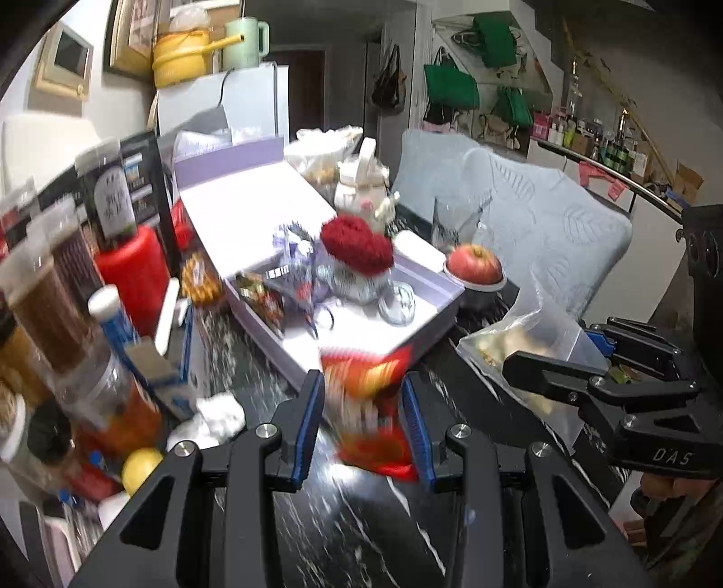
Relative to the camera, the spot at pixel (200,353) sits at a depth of 26 cm.
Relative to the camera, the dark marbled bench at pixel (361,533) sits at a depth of 17 cm.
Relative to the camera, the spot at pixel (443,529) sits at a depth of 17 cm.
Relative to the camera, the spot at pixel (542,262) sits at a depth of 48 cm.
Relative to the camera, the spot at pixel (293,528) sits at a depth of 17 cm.
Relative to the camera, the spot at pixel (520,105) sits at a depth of 164 cm.
